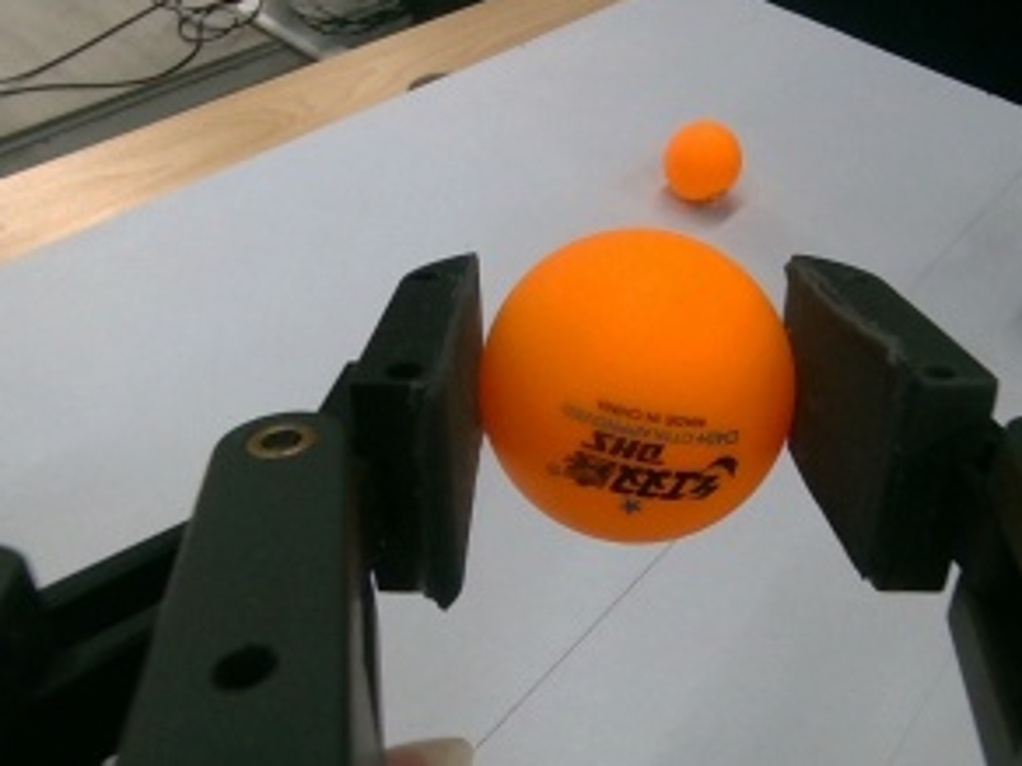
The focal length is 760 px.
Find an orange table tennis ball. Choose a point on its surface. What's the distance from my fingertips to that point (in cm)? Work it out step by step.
Where the fingertips would meet: pixel (617, 352), depth ≈ 10.8 cm
Orange table tennis ball: pixel (705, 159), depth ≈ 37.5 cm
Ahead = object depth − fingertip depth = 37.5 − 10.8 = 26.7 cm
Right of the fingertips ≈ 5.5 cm
Down from the fingertips ≈ -10.7 cm
Total distance = √(ahead² + right² + down²) = √(26.7² + 5.5² + (-10.7)²) = 29.3 cm
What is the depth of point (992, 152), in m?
0.464
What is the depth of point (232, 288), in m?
0.335
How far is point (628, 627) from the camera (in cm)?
24.6
